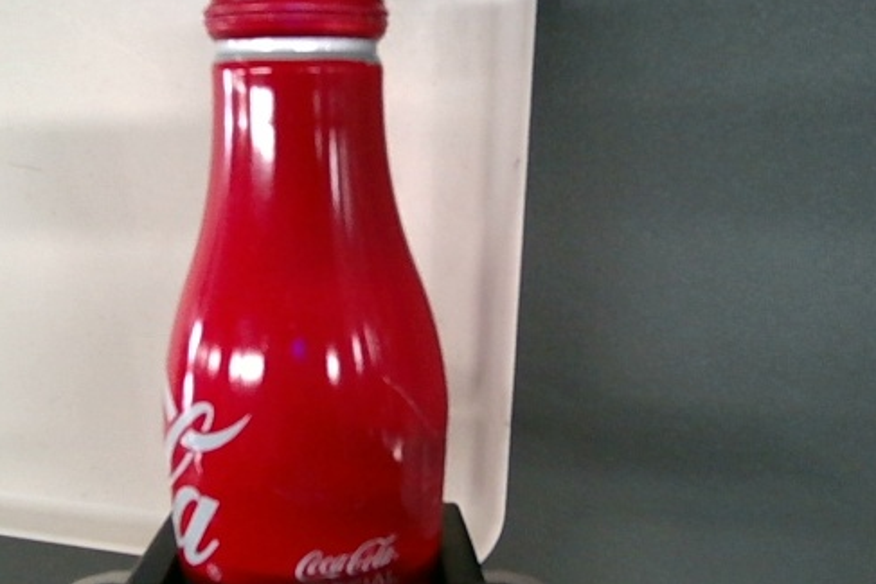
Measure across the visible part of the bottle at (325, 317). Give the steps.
Real size ≈ 4.1 cm
Edge pixels: (177, 317), (432, 317)
Size in the image = 432 - 177 = 255 px
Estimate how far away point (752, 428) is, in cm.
19.5
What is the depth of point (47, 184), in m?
0.21
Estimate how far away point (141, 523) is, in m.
0.24
